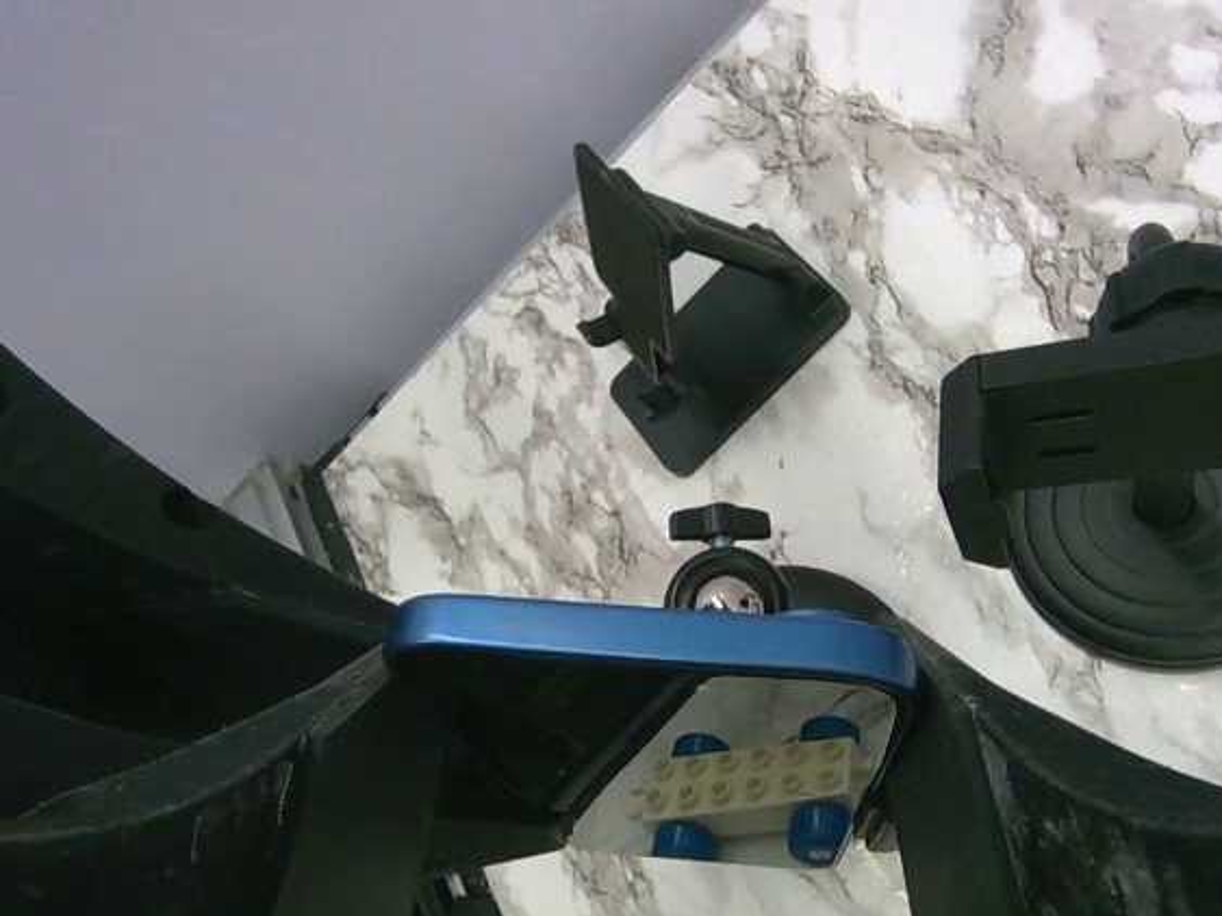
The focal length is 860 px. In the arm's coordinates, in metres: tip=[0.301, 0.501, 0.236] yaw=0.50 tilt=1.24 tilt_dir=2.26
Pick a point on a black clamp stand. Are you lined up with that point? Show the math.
Black clamp stand: pixel (710, 359)
Where the gripper would land if it went straight down: (665, 638)
Offset right in the picture ≈ -0.093 m (as if seen from straight overhead; perspective puts the point's pixel right of the landing spot)
Offset up in the picture ≈ 0.177 m
Picture right, in the arm's axes = (cos(yaw), sin(yaw)) = (cos(0.50), sin(0.50)) = (0.878, 0.479)
Picture up, in the arm's axes = (-sin(yaw), cos(yaw)) = (-0.479, 0.878)
Move = offset right × picture right + offset up × picture up = -0.093 × (0.878, 0.479) + 0.177 × (-0.479, 0.878) = (-0.166, 0.111) m
Goal = tip + move = (0.301, 0.501) + (-0.166, 0.111) = (0.135, 0.612) m
Length of the move = √((-0.166)² + 0.111²) = 0.200 m
Lined up (within 0.02 m)? 0.200 ≥ 0.02, so no
